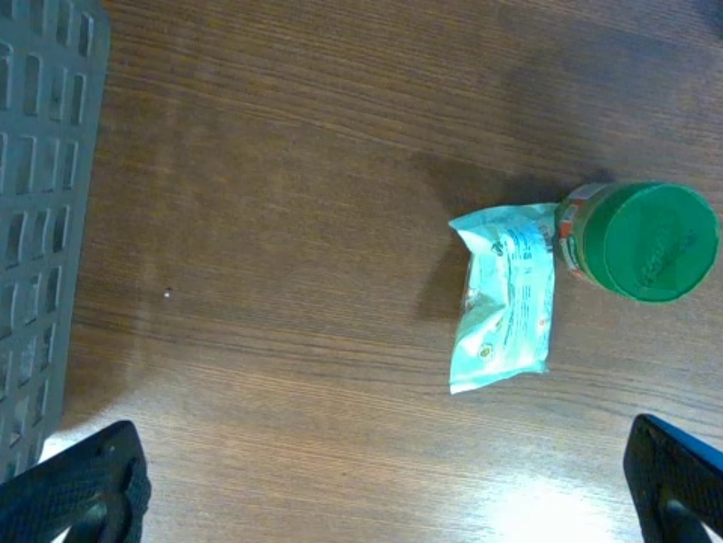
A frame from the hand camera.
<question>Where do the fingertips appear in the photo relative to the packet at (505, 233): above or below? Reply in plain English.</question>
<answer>The fingertips appear below the packet at (505, 233) in the photo.</answer>
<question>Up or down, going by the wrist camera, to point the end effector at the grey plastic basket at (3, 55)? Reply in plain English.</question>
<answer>Go up to aim at the grey plastic basket.</answer>
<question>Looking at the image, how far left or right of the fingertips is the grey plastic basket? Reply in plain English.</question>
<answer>For the grey plastic basket: 6.7 in left.</answer>
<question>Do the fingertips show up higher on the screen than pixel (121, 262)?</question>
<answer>No.</answer>
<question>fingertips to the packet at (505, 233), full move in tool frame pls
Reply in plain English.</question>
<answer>Move the gripper 2.8 in right, 1.5 in down and 8.2 in forward.</answer>
